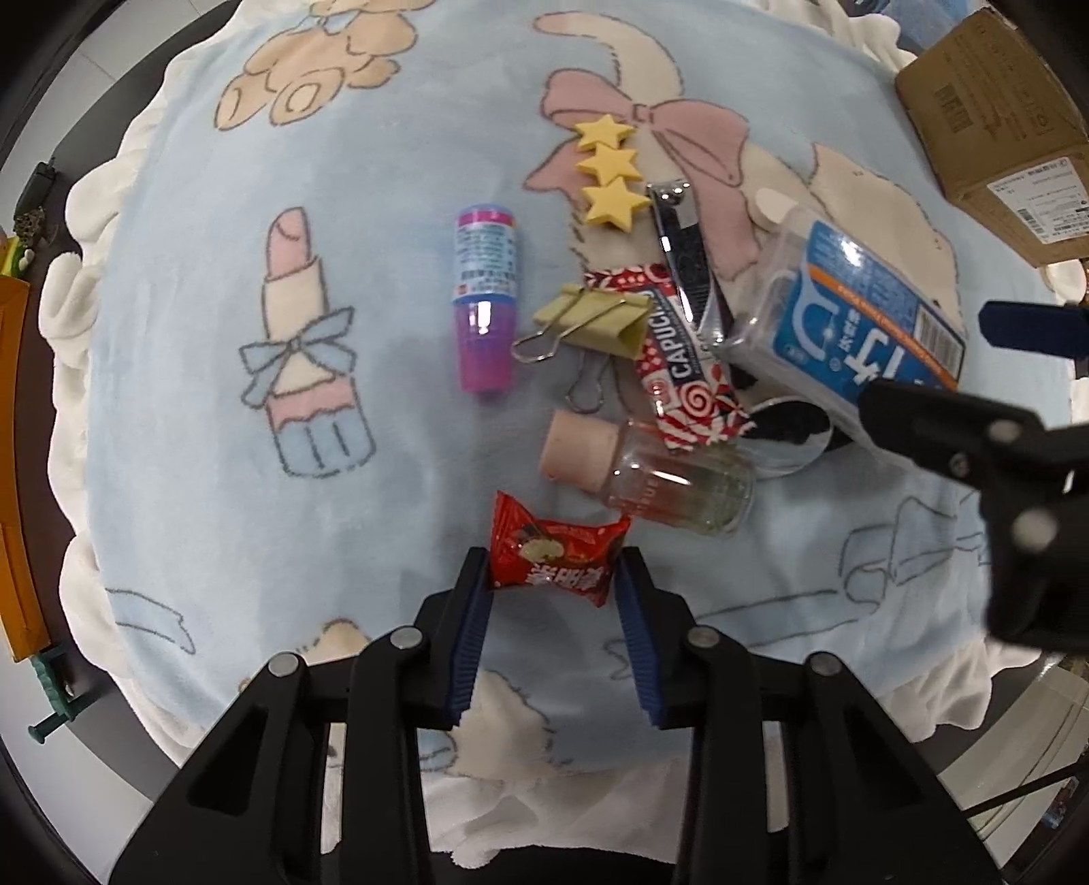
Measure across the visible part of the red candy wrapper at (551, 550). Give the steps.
Real size ~ 3.2 cm
Edge pixels: (491, 538), (612, 563)
Size in pixels = sqrt((612 - 491)**2 + (563 - 538)**2) = 124 px
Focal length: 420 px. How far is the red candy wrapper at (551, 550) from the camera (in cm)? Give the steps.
Depth = focal length * real size / size in pixels = 420 * 3.2 / 124 = 10.8 cm
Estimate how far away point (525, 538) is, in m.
0.10
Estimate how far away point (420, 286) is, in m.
0.11
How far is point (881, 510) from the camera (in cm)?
12.5
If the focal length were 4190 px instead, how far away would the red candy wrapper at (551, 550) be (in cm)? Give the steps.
Depth = focal length * real size / size in pixels = 4190 * 3.2 / 124 = 108.1 cm
